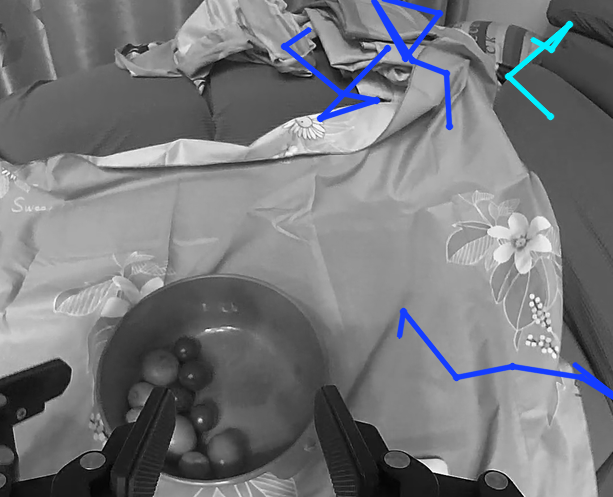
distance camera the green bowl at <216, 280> 13.2 inches
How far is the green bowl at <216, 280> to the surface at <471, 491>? 12.0 inches
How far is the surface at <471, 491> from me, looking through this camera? 2.4 inches
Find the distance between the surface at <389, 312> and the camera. 16.6 inches
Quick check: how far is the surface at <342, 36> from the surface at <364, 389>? 22.5 inches
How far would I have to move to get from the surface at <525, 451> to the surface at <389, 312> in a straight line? 9.7 inches
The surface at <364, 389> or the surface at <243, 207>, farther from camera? the surface at <243, 207>
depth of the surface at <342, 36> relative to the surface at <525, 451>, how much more 10.3 inches
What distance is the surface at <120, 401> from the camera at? 10.2 inches
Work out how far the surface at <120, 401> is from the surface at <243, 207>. 13.4 inches
